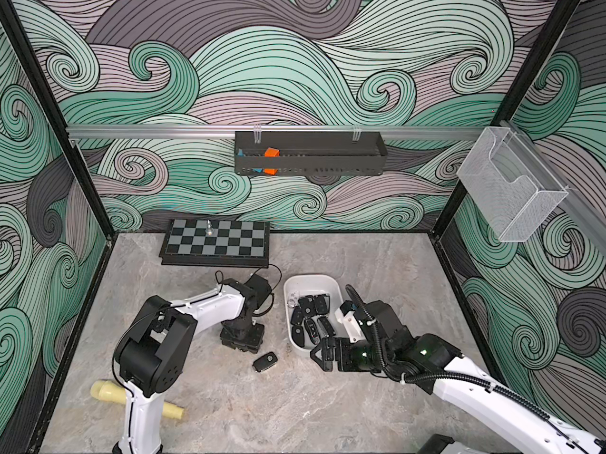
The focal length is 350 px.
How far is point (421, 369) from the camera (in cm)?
53.1
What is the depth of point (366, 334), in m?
0.615
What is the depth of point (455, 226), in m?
1.173
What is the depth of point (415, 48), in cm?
83.0
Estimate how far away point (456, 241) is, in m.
1.177
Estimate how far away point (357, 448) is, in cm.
79.2
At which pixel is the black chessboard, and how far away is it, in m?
(187, 242), 1.168 m
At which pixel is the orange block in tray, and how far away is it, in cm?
(269, 152), 88.0 cm
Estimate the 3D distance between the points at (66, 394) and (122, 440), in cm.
33.4
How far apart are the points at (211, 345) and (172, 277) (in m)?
0.279
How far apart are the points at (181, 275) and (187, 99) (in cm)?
51.8
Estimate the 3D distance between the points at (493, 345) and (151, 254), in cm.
108.9
